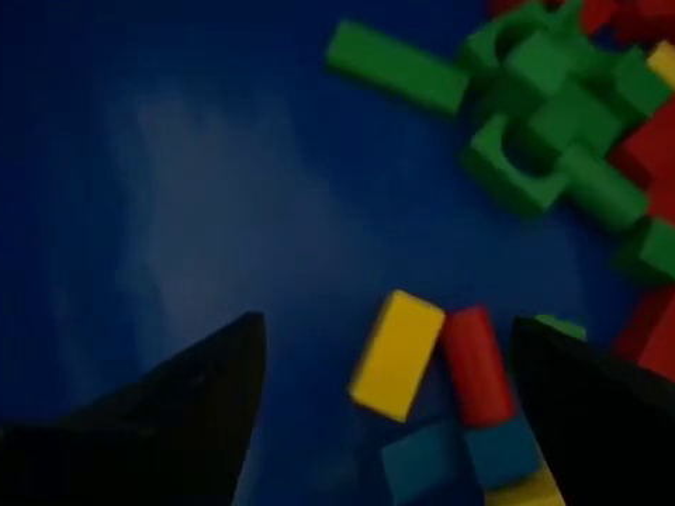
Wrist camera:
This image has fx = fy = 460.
> Someone directly in front of the camera, looking back at it, wants to face the red block at column 477, row 368. Should they turn left or right?
left
> Would the red block at column 477, row 368 be left of centre in a horizontally flipped copy of this image?
yes
